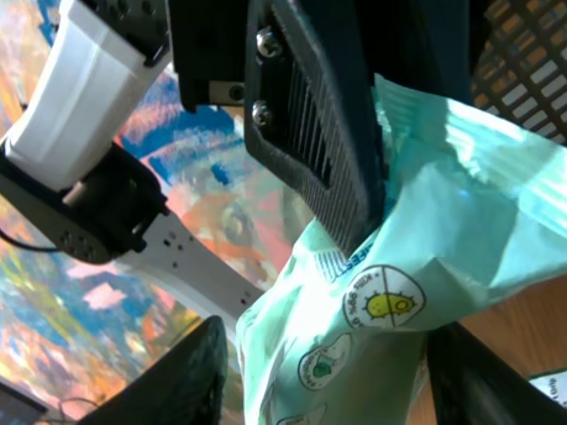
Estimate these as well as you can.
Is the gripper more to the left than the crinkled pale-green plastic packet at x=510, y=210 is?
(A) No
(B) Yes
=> (B)
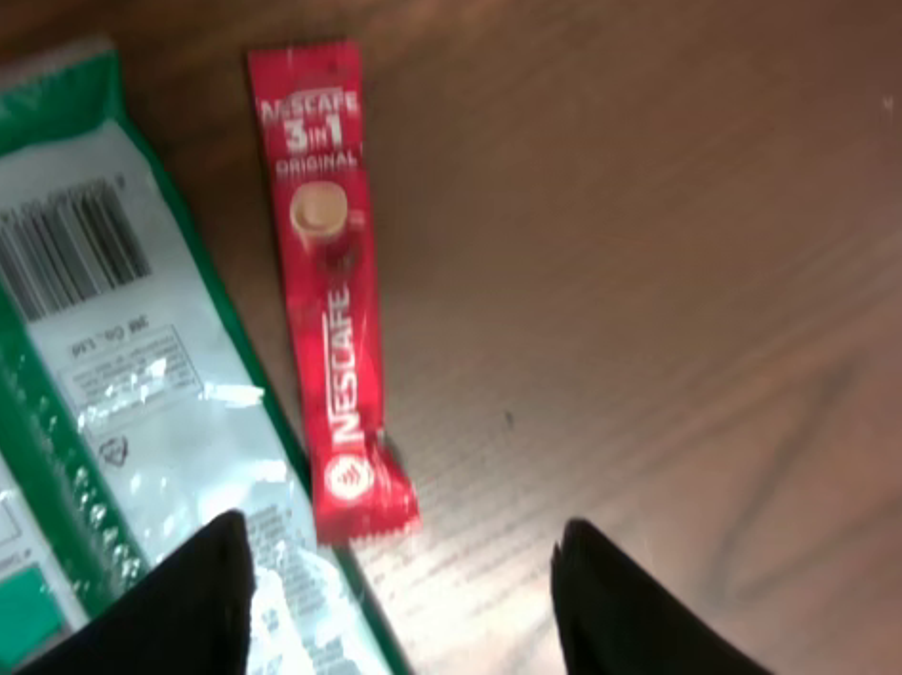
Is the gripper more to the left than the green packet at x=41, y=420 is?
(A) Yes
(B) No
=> (B)
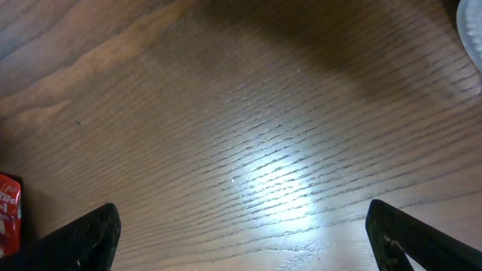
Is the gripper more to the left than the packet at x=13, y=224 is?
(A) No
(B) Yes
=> (A)
